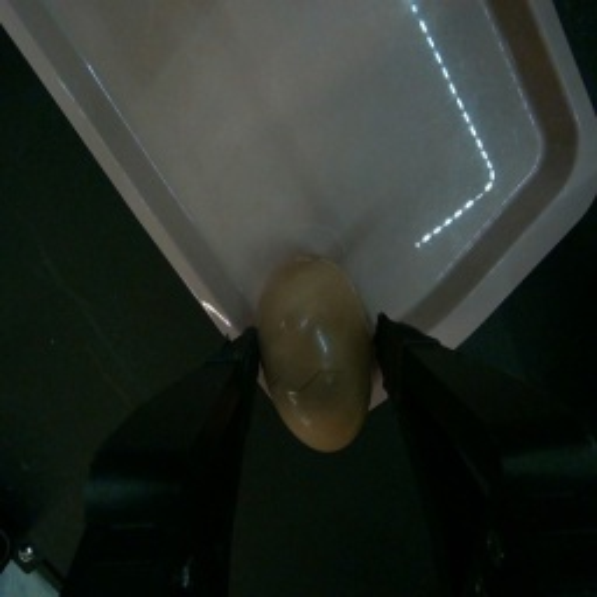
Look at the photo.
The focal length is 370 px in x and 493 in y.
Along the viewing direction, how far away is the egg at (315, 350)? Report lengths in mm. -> 127
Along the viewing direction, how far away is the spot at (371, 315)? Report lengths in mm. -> 164
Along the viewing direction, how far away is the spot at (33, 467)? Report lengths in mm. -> 189
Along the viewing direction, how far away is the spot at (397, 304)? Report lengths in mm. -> 162
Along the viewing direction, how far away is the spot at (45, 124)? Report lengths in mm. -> 152
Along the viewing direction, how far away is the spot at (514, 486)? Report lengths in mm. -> 70
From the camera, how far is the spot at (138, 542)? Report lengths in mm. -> 69
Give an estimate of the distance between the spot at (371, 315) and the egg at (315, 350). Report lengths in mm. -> 46
